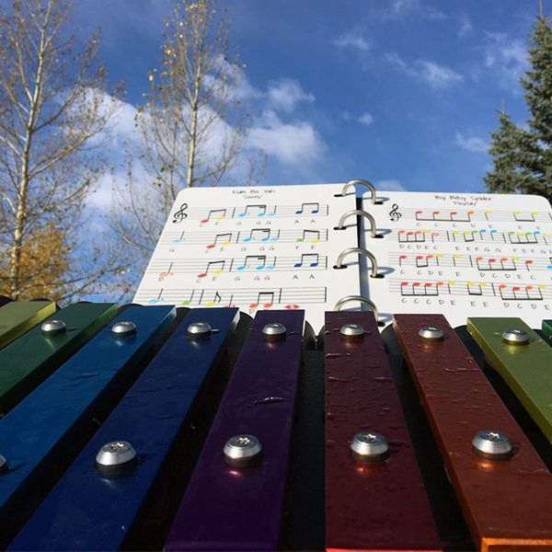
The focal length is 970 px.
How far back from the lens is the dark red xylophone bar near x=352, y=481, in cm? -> That's 46 cm.
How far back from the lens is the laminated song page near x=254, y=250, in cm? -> That's 101 cm.
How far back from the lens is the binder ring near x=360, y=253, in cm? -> That's 93 cm.
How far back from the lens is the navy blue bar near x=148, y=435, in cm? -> That's 50 cm.
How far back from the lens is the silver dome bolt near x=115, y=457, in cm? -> That's 47 cm.
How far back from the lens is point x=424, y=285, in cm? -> That's 95 cm.
